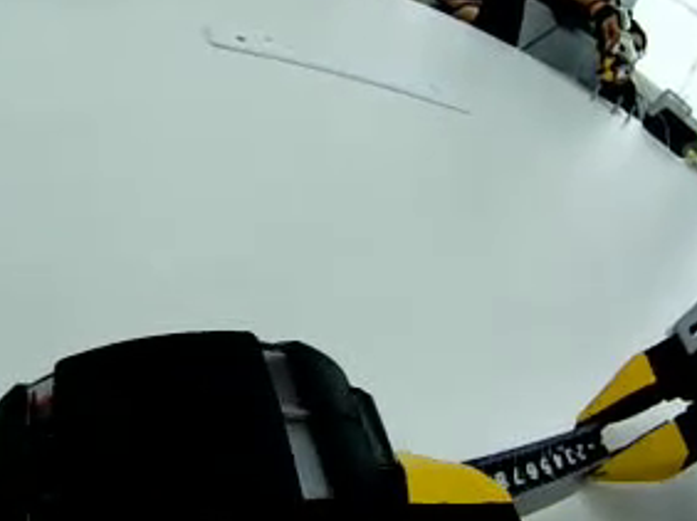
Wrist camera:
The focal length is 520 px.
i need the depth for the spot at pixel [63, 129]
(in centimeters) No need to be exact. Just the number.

24

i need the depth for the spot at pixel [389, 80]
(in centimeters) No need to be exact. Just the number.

53

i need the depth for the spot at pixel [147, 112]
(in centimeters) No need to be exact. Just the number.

28

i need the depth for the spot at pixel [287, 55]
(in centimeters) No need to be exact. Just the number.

46

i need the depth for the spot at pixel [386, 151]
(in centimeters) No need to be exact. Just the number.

39

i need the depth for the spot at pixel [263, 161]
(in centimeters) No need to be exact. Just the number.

30

